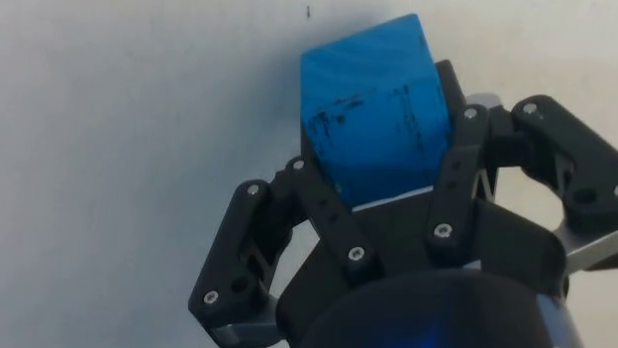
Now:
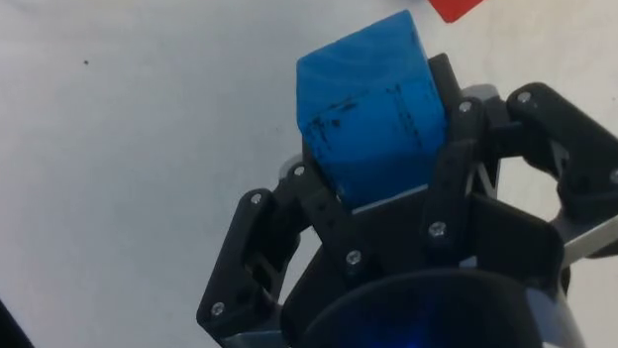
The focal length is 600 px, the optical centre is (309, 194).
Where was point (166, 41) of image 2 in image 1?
out of view
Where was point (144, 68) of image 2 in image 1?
out of view
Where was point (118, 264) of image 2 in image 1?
out of view
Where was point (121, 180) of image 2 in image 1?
out of view
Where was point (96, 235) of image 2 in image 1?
out of view
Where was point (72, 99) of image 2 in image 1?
out of view
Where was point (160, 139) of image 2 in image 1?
out of view
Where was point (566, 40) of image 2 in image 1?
out of view
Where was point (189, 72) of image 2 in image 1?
out of view
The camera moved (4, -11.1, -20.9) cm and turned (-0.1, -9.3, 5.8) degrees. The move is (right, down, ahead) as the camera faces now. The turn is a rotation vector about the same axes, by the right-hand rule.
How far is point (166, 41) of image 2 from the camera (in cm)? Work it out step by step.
Same point in image 1: out of view, so can't triangulate
Estimated depth ≈ 38.7 cm
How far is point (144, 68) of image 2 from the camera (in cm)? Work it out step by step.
Same point in image 1: out of view, so can't triangulate
Estimated depth ≈ 39.9 cm
